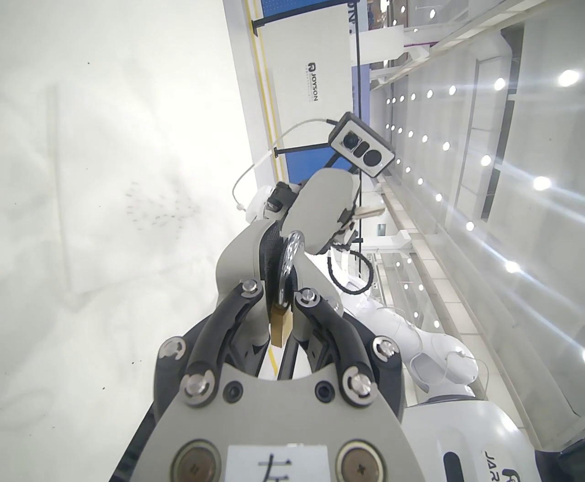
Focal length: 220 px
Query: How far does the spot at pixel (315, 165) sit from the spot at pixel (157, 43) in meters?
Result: The estimated distance from the spot at pixel (315, 165) to the spot at pixel (157, 43) is 2.78 m.
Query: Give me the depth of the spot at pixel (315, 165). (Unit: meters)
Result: Relative to the camera, the spot at pixel (315, 165) sits at a depth of 2.90 m.
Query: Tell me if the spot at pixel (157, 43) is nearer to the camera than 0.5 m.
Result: Yes.
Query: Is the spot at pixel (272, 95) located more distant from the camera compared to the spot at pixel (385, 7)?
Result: No.
